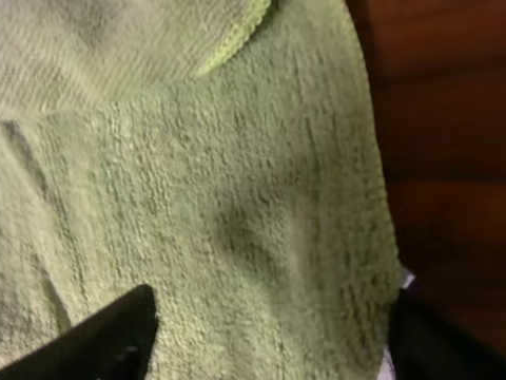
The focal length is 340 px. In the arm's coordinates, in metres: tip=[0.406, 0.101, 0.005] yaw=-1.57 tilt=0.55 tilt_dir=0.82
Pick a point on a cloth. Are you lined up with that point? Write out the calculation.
Cloth: pixel (154, 163)
Where the gripper would land: (283, 300)
Offset right in the picture ≈ -0.047 m
Offset up in the picture ≈ 0.042 m
Picture right, in the arm's axes = (cos(yaw), sin(yaw)) = (cos(-1.57), sin(-1.57)) = (0.001, -1.000)
Picture up, in the arm's axes = (-sin(yaw), cos(yaw)) = (1.000, 0.001)
Move = offset right × picture right + offset up × picture up = -0.047 × (0.001, -1.000) + 0.042 × (1.000, 0.001) = (0.042, 0.047) m
New position = tip + move = (0.406, 0.101) + (0.042, 0.047) = (0.448, 0.148) m
Length of the move = √(0.042² + 0.047²) = 0.063 m
Lined up (within 0.02 m)? 0.063 ≥ 0.02, so no
